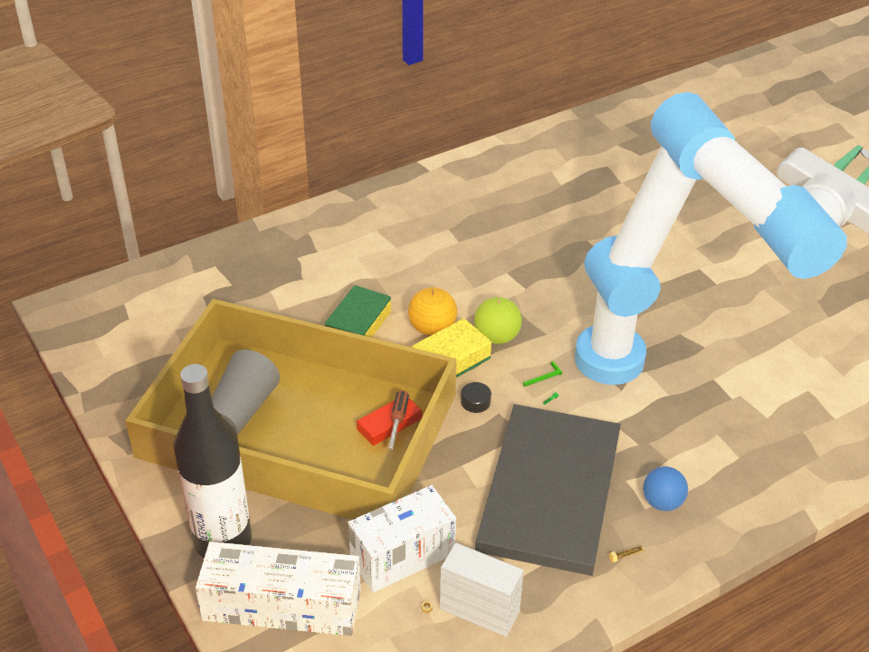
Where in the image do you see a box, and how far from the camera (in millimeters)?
[402, 537], 1512 millimeters

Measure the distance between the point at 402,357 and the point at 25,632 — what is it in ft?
3.423

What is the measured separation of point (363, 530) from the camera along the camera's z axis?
4.984 ft

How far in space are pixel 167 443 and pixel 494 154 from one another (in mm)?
882

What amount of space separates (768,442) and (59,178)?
2.154 m

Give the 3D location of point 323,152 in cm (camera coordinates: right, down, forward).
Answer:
(-30.9, -48.4, 345.3)

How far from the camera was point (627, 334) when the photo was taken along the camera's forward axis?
177.5cm

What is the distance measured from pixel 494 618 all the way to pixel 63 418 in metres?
1.515

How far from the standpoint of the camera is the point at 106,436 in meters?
1.730

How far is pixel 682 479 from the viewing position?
5.303ft

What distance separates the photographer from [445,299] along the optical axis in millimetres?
1852

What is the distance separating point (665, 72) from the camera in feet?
12.395

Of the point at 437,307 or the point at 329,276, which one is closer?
the point at 437,307

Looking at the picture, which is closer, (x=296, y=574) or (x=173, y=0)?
(x=296, y=574)

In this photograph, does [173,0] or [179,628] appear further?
[173,0]

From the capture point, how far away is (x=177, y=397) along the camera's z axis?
69.82 inches

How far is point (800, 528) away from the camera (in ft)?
5.328

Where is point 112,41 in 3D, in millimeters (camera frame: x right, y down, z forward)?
(-1010, -893, 3884)
